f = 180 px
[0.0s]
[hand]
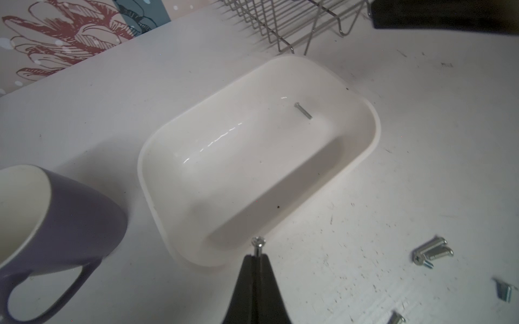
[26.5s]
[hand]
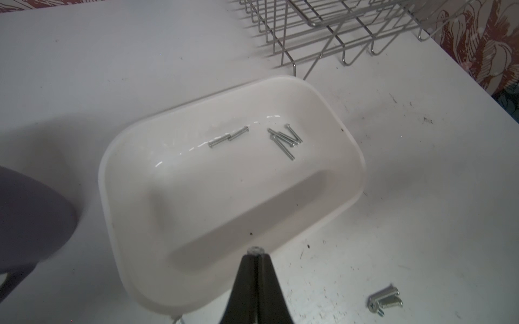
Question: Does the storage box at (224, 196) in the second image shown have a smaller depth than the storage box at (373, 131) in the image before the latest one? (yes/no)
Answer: No.

